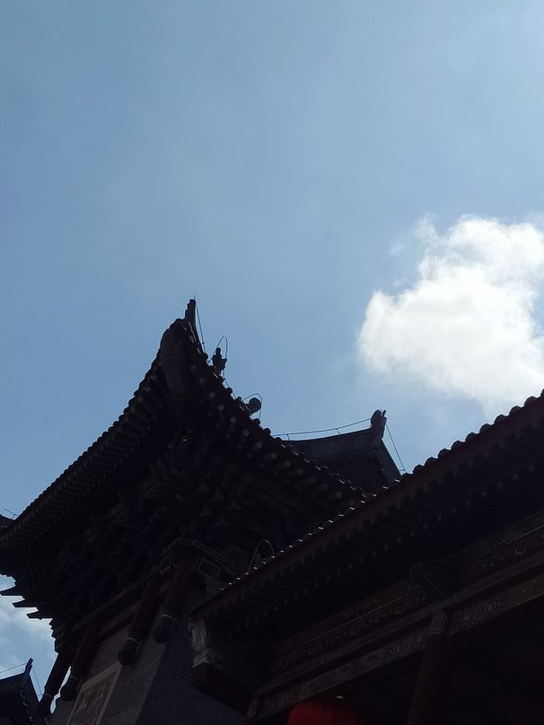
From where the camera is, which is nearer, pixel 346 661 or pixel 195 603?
pixel 346 661

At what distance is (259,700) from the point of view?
11.9 meters

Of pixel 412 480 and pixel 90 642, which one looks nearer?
pixel 412 480

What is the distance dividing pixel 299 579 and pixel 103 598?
7.63 meters

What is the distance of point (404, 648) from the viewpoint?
1008 centimetres

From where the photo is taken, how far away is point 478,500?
9453mm

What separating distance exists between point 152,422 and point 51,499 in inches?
126

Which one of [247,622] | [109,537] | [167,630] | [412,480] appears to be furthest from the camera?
[109,537]

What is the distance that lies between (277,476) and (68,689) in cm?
505

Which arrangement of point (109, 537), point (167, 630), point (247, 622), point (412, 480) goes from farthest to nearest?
point (109, 537)
point (167, 630)
point (247, 622)
point (412, 480)

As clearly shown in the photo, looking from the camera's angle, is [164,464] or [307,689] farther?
[164,464]

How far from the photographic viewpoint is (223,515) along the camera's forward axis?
52.2 ft

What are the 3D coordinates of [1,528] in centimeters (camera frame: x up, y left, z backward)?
(-319, 519, -2022)

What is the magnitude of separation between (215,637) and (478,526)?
3.82 m

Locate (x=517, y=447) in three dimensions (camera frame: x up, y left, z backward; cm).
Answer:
(-71, -204, -894)

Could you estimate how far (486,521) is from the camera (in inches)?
380

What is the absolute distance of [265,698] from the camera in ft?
38.8

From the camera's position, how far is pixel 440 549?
33.2 feet

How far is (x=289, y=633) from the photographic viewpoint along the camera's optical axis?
39.3ft

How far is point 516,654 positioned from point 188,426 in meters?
7.18

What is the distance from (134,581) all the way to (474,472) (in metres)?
9.16

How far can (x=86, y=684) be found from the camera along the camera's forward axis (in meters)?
16.9

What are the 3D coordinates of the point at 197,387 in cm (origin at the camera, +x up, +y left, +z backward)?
(-36, 110, -1544)
